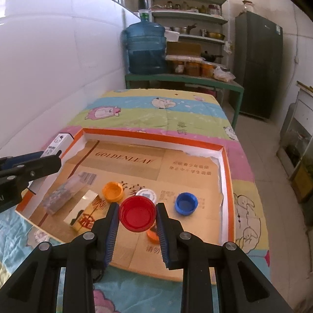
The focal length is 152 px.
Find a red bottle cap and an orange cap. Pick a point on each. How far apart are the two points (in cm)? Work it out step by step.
Red bottle cap: at (137, 215), depth ≈ 11.8 cm
Orange cap: at (112, 191), depth ≈ 21.7 cm
Difference across the image ≈ 3.7 cm
Depth difference = 21.7 - 11.8 = 9.9 cm
Distance = sqrt(difference across the image^2 + depth difference^2) = sqrt(3.7^2 + 9.9^2) = 10.6 cm
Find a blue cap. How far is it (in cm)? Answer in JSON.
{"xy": [186, 203], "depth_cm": 19.7}
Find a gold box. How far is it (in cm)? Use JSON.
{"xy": [85, 214], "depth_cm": 19.9}
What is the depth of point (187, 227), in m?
0.177
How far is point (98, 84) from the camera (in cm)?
58.6
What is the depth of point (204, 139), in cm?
31.3
